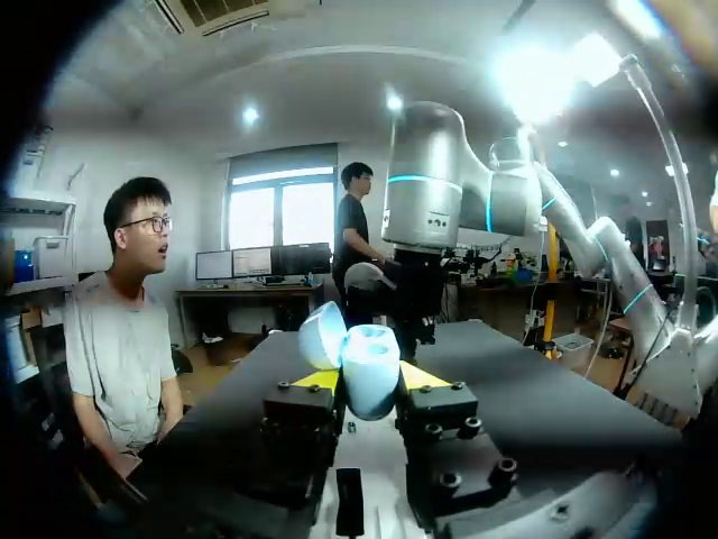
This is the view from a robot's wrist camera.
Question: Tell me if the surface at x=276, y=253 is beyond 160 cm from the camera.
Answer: yes

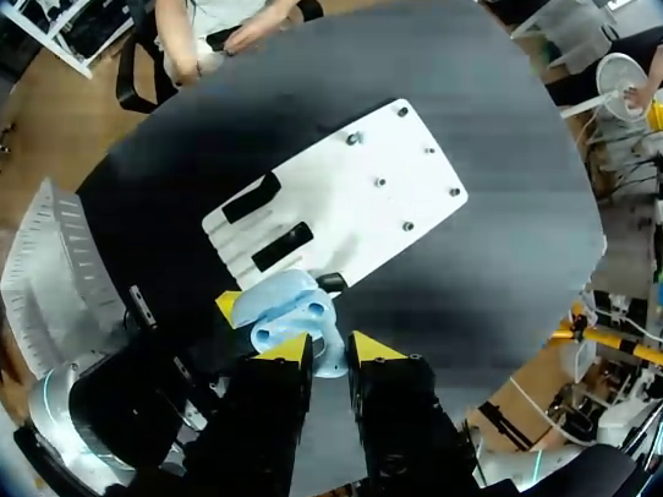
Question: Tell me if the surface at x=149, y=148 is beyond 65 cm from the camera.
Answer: no

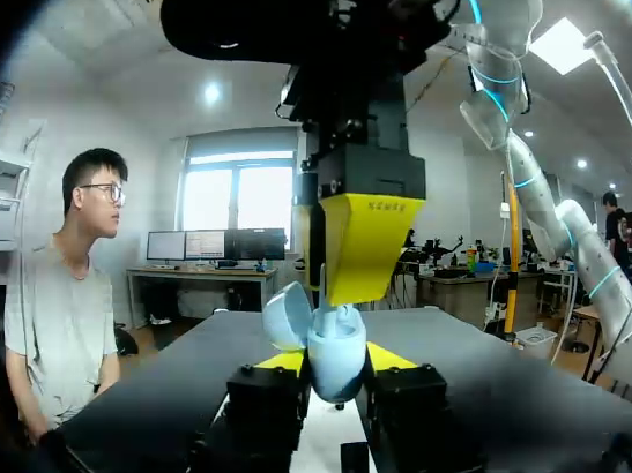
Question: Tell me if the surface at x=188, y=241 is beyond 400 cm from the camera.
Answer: no

